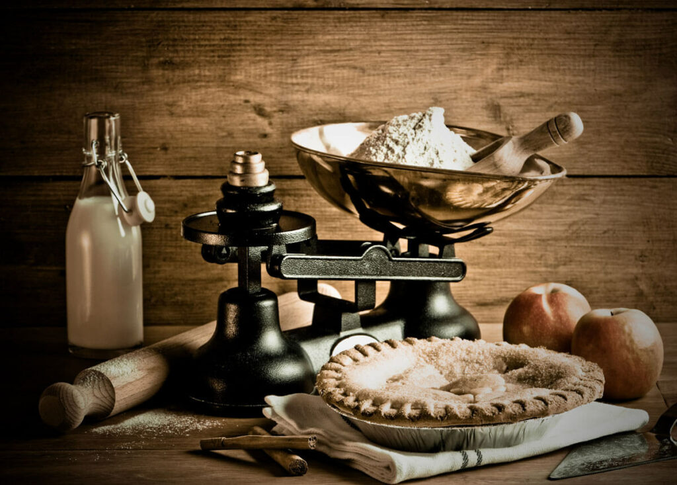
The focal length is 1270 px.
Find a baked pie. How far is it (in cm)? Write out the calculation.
Location: (457, 382)
Edges: (317, 382), (603, 382)
Apparent span = 603 - 317 = 286 px
True span ≈ 23.9 cm
Depth = focal length · true span / apparent span = 1270 · 23.9 / 286 = 106.1 cm
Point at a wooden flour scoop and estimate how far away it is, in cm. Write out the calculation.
Location: (526, 145)
Edges: (468, 171), (580, 120)
Apparent span = √((580 - 468)² + (171 - 120)²) = 123 px
True span ≈ 11.6 cm
Depth = focal length · true span / apparent span = 1270 · 11.6 / 123 = 119.8 cm
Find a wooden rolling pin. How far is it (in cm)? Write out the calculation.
Location: (142, 370)
Edges: (40, 415), (333, 287)
Apparent span = √((333 - 40)² + (415 - 287)²) = 320 px
True span ≈ 28.3 cm
Depth = focal length · true span / apparent span = 1270 · 28.3 / 320 = 112.3 cm
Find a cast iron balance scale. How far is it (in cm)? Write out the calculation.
Location: (365, 263)
Edges: (192, 361), (536, 155)
Apparent span = √((536 - 192)² + (361 - 155)²) = 401 px
True span ≈ 36.3 cm
Depth = focal length · true span / apparent span = 1270 · 36.3 / 401 = 115.0 cm
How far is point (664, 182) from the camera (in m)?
1.460
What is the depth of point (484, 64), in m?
1.426
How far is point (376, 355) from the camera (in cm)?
111.1
